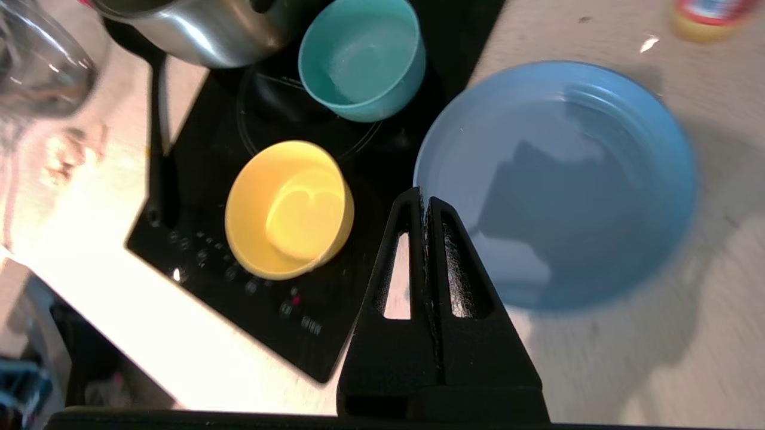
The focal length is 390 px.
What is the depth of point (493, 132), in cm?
32.5
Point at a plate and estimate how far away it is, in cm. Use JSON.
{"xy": [556, 185], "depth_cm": 30.7}
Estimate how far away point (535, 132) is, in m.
0.317
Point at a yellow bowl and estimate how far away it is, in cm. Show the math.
Location: (290, 209)
Edges: (227, 240), (345, 181)
Span in the image = sqrt((345 - 227)**2 + (240 - 181)**2) = 132 px
Real span ~ 12.0 cm
Distance from the camera = focal length * real span / span in the image = 390 * 12.0 / 132 = 35.5 cm
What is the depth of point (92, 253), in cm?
46.3
